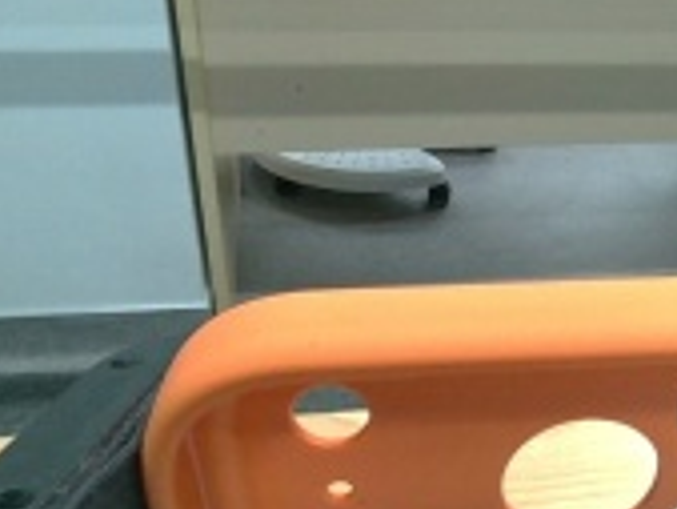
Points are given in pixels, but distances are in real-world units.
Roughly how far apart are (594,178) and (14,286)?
1.30m

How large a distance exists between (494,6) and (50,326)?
0.87m

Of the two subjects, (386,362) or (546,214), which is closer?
(386,362)

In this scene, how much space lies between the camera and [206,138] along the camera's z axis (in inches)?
53.27

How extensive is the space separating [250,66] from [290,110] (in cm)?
8.8

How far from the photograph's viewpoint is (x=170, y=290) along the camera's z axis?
1.47m

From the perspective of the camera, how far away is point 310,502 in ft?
0.26

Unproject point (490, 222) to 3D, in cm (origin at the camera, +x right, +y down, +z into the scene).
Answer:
(33.4, -6.8, 187.7)

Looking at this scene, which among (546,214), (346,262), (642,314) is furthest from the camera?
(546,214)

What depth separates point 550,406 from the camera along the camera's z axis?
0.07 metres

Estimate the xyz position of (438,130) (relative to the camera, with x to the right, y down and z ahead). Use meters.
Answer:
(0.163, -0.195, 1.393)

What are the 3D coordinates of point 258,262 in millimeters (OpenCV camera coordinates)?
(-152, 19, 1764)

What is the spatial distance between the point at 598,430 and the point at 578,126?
1102mm

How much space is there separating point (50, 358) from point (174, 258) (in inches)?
10.23

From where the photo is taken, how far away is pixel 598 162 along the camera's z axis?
6.998ft

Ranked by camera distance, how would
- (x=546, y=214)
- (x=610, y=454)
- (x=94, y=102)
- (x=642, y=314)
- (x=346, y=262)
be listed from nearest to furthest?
1. (x=642, y=314)
2. (x=610, y=454)
3. (x=94, y=102)
4. (x=346, y=262)
5. (x=546, y=214)

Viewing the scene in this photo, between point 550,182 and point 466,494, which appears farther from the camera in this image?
point 550,182

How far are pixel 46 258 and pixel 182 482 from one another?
1.41 metres

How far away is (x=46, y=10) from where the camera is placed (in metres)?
1.23

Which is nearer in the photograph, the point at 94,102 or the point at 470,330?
the point at 470,330

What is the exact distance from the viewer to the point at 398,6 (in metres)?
1.29

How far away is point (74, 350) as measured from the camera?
4.796 ft

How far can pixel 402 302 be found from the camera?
2.80 inches
